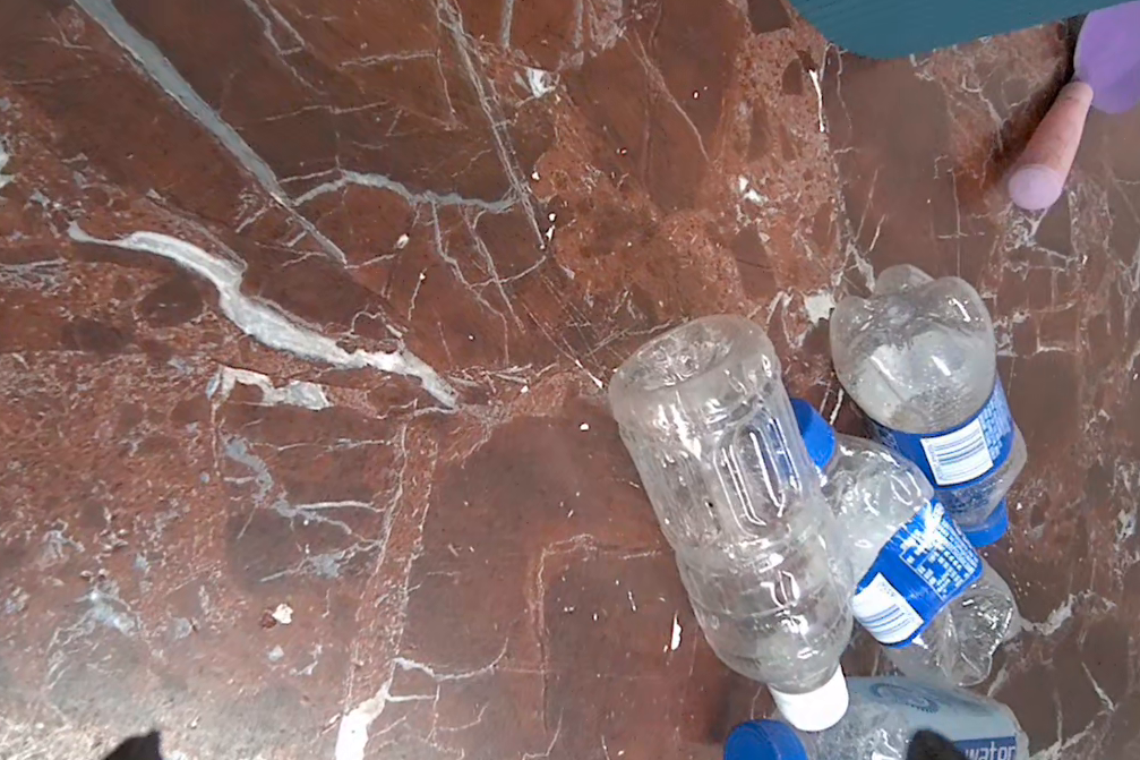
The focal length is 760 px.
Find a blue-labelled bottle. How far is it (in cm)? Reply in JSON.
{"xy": [916, 333], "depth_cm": 31.0}
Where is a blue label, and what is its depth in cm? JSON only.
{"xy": [961, 455], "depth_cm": 33.3}
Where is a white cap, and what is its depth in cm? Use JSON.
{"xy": [811, 710], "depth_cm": 30.7}
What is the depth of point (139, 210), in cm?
22.0
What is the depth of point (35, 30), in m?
0.21
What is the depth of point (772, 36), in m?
0.34
